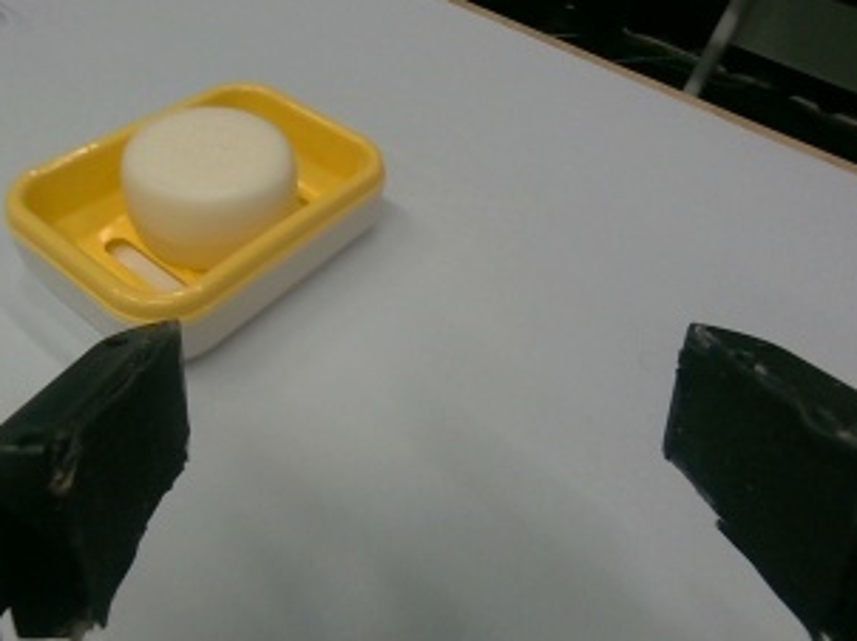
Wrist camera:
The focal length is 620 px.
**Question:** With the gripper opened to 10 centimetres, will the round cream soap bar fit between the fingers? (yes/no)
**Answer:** Yes

